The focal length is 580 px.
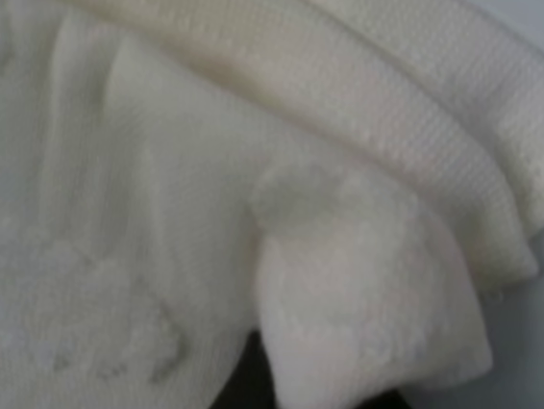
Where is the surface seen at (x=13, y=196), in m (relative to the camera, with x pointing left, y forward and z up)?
(0.051, 0.119, 0.002)

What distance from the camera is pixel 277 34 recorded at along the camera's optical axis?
10.3 centimetres

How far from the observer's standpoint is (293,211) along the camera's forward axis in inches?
3.84

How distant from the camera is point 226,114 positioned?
102 millimetres

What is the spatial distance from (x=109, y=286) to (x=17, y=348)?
2.4 cm

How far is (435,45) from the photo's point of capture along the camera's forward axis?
9.8 cm

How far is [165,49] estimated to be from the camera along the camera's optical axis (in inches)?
4.26

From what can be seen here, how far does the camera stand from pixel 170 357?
4.46 inches

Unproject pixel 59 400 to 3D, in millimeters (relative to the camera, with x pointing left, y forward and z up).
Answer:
(43, 120, -39)

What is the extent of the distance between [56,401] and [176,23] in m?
0.08

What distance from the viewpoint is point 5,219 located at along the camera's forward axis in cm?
12.0

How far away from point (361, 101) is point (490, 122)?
0.072 ft

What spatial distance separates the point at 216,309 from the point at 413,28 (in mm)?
61

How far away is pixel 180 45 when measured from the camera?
0.11m

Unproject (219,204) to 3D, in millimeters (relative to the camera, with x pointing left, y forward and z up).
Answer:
(9, 104, 0)

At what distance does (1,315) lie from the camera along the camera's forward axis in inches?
4.72

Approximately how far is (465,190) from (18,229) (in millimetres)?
86

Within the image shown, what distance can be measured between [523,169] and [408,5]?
0.110ft
